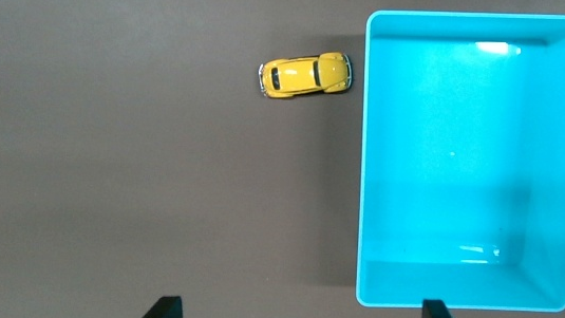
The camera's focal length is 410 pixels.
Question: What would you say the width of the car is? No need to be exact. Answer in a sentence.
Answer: It measures about 4 centimeters.

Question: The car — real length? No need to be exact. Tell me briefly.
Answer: Best guess, 11 centimeters.

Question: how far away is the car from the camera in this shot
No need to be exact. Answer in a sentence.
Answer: Its depth is about 48 centimeters.

